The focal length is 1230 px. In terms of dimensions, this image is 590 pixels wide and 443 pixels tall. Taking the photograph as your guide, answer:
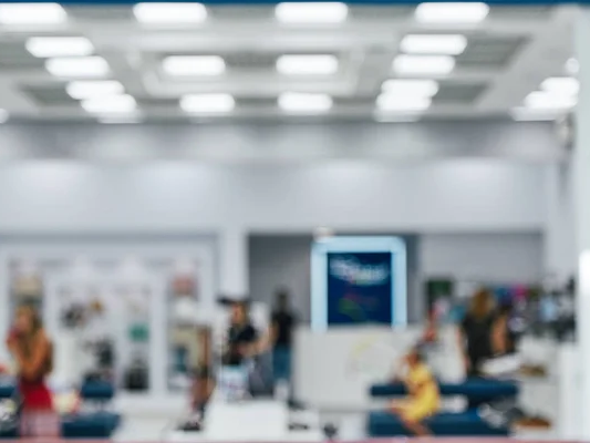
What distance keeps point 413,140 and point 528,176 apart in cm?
272

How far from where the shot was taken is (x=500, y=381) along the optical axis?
46.5ft

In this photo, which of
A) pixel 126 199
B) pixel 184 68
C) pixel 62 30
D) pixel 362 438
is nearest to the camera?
pixel 62 30

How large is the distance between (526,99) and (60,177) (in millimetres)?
6964

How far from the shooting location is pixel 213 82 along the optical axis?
12567 millimetres

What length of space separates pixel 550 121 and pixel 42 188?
7.10 m

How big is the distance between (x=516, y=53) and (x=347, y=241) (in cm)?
899

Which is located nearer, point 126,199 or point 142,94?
point 142,94

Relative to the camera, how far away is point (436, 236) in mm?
18712

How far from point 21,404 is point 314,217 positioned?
6.87 meters

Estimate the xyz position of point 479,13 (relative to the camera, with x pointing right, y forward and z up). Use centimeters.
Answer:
(141, 940, 158)

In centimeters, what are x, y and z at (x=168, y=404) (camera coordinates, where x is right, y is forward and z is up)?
(-183, 1790, -266)

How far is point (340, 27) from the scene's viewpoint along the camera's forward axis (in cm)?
974

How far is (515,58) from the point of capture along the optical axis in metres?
11.3

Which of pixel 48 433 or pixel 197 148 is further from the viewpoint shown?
pixel 197 148

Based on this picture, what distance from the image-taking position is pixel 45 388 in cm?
1133

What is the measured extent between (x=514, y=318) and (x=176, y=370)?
5022 mm

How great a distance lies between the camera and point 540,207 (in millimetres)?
17577

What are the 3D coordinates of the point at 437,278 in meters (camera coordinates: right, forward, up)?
(2.13, 18.43, -0.85)

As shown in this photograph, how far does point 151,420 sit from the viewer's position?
17101mm

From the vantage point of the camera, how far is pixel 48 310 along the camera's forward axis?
59.4 feet

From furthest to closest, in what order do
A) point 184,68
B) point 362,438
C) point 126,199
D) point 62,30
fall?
point 126,199, point 362,438, point 184,68, point 62,30

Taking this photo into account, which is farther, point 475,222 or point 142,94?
point 475,222
